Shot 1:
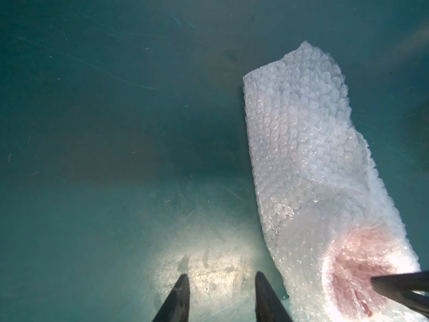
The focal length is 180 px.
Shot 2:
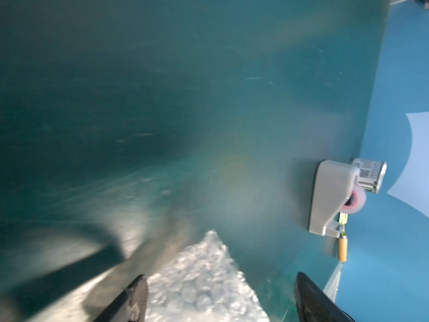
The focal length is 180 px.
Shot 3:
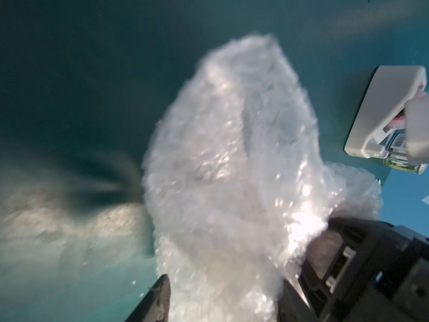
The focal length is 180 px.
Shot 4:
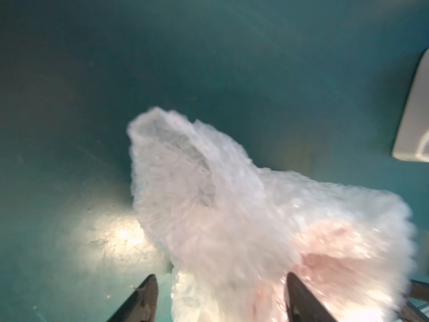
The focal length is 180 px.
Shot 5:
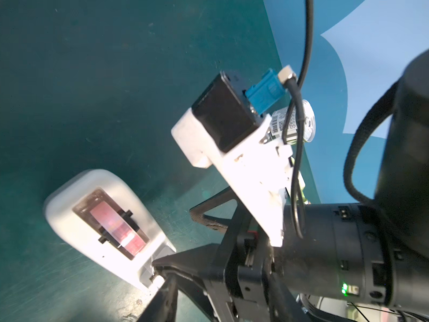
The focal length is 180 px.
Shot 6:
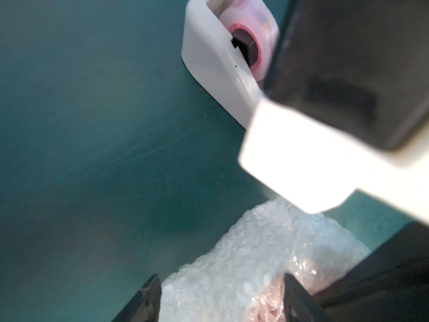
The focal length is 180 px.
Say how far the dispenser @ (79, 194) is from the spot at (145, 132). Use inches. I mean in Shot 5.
3.6
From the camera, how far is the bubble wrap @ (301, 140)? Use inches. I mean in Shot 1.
6.4
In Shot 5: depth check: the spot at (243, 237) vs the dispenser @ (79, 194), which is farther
dispenser @ (79, 194)
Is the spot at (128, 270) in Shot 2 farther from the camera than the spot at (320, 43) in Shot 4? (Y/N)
N
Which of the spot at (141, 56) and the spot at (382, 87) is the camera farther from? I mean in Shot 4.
spot at (382, 87)
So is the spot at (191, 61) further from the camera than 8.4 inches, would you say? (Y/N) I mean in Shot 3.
N
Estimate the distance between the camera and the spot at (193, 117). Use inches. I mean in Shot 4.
5.3
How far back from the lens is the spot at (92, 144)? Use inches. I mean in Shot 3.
4.0
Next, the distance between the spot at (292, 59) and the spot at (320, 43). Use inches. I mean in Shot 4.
1.2
